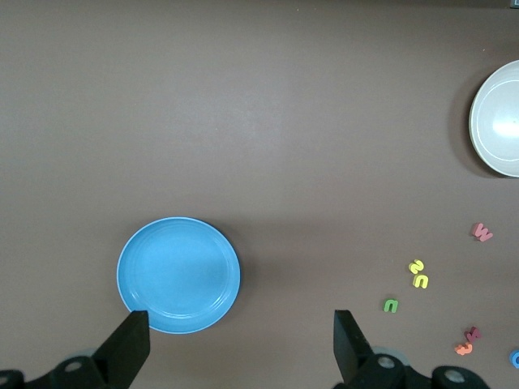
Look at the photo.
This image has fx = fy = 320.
Distance between end-effector fingertips and the blue plate at 178,275?
a) 588 mm b) 396 mm
b

